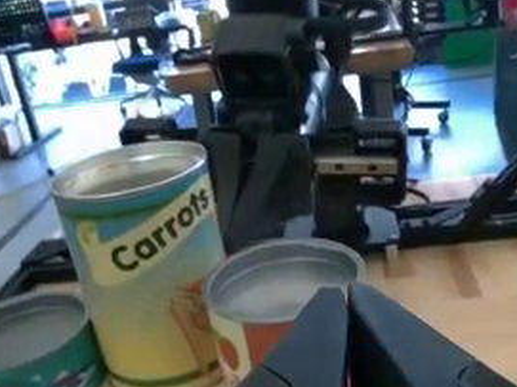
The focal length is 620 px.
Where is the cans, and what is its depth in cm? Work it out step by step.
Location: (147, 275)
Edges: (81, 285), (222, 258)
Size in the image = √((222 − 81)² + (285 − 258)²) = 144 px
Real size ≈ 5.5 cm
Distance from the camera = focal length × real size / size in the image = 620 × 5.5 / 144 = 23.7 cm
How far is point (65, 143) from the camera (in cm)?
409.6
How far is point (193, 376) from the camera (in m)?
0.245
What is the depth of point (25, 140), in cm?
417.7
